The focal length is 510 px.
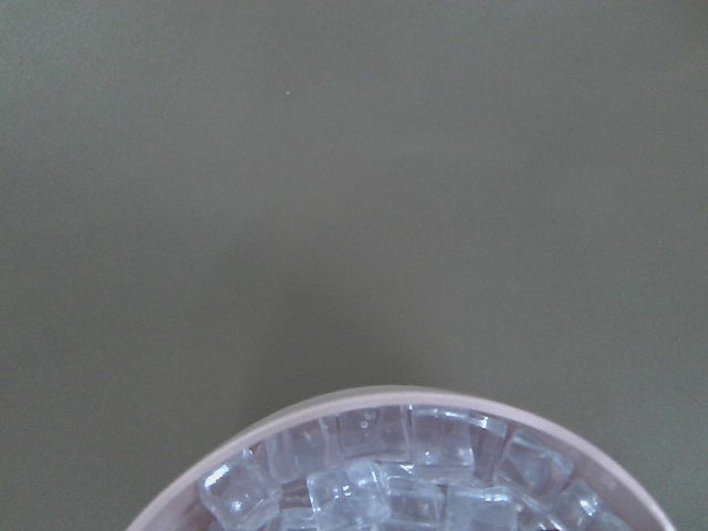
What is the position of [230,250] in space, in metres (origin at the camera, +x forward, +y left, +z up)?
(0.233, 0.056, 0.008)

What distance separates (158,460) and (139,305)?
71mm

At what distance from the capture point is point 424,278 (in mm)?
241

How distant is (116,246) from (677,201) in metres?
0.265

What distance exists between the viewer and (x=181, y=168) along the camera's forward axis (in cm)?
23.0

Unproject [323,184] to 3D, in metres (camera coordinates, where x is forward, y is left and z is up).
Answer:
(0.235, 0.014, 0.039)

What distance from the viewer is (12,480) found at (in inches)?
9.03

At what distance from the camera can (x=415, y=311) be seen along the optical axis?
0.791ft

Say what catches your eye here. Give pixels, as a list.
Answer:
- ice (388, 476)

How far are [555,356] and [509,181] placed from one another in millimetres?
87

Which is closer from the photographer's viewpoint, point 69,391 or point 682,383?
point 69,391

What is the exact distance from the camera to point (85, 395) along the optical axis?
23.1cm

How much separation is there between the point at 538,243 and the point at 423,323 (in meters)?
0.067

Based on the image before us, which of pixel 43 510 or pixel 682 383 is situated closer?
pixel 43 510

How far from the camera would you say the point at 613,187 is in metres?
0.247

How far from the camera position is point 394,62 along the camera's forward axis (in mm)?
236

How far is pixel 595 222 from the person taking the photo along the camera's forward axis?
0.247 m
